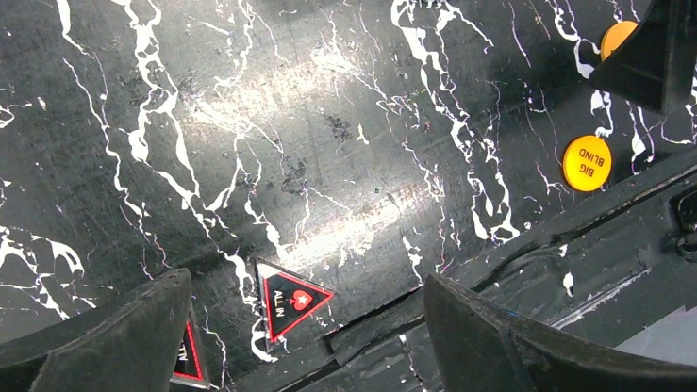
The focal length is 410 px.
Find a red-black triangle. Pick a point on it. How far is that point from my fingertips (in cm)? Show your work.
Where the fingertips would meet: pixel (304, 278), depth ~ 14.9 cm
Red-black triangle: pixel (292, 296), depth ~ 30.6 cm
Ahead = object depth - fingertip depth = 30.6 - 14.9 = 15.7 cm
Right of the fingertips ~ -1.1 cm
Down from the fingertips ~ 3.2 cm
Distance = sqrt(ahead**2 + right**2 + down**2) = sqrt(15.7**2 + (-1.1)**2 + 3.2**2) = 16.1 cm
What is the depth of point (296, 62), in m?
0.295
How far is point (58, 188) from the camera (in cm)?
26.8
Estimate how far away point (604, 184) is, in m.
0.367
